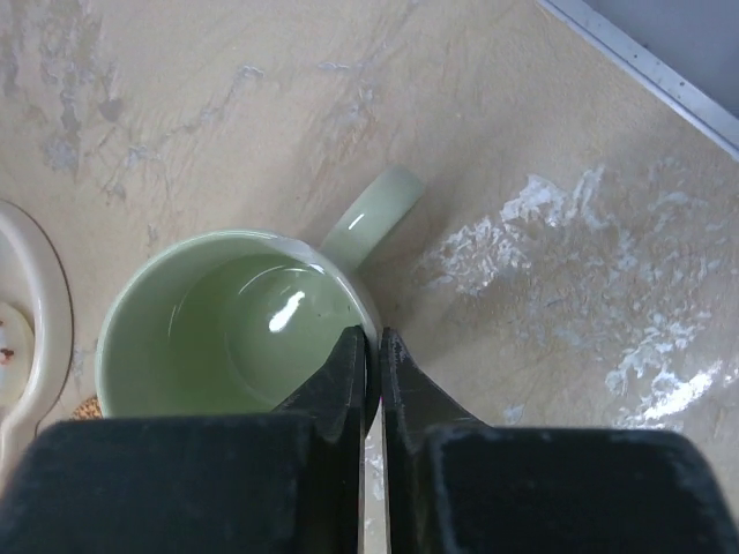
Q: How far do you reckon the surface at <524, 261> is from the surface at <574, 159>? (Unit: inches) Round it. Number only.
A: 2
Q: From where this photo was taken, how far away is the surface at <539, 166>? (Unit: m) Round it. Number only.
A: 0.19
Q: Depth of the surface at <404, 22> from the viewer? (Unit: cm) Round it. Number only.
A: 21
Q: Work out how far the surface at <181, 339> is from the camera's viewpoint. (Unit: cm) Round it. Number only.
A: 17
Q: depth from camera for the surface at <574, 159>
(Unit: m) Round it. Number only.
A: 0.18
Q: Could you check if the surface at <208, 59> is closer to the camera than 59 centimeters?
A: yes
